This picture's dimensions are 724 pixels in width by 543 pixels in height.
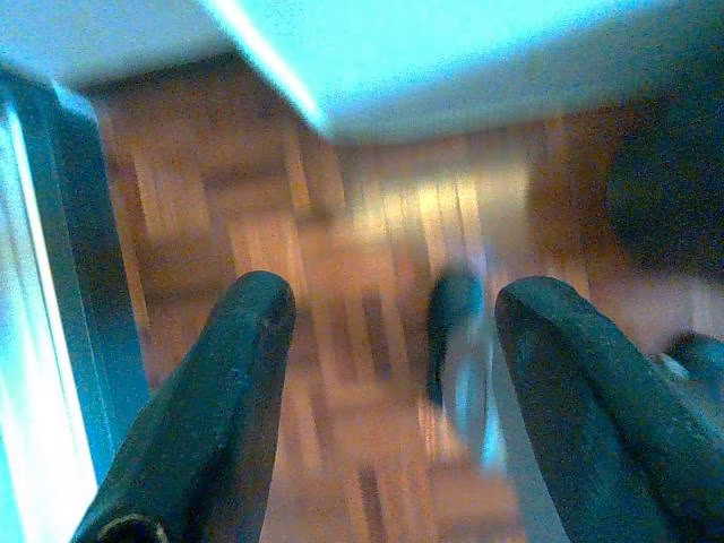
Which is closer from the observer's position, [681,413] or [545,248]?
[681,413]

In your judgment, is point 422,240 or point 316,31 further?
point 422,240

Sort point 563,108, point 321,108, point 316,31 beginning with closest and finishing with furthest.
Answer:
1. point 316,31
2. point 321,108
3. point 563,108

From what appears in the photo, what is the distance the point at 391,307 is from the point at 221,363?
565 mm

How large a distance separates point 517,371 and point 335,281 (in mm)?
543

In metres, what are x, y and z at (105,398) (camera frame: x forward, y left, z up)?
(0.639, 0.368, -0.178)

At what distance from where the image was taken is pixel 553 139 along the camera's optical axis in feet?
1.952

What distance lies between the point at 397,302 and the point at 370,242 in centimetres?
8.9

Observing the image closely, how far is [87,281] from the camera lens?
626mm

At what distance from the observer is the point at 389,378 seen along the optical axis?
63.6 centimetres

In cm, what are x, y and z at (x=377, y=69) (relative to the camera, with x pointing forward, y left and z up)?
(39.5, -0.6, 17.3)

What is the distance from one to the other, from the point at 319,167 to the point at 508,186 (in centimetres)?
25.1

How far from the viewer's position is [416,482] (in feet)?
2.122

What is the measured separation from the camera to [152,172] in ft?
2.144

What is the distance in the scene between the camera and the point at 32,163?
0.580m

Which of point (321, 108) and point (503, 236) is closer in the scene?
point (321, 108)

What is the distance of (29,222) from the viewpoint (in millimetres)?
573

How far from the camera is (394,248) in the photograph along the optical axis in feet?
2.047

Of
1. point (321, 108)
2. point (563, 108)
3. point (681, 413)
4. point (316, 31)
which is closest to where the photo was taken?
point (681, 413)

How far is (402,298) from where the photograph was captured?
627 mm

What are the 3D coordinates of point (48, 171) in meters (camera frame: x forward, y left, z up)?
(0.594, 0.418, 0.130)

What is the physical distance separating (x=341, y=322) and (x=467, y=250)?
0.197 meters

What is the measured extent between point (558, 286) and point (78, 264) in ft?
2.230
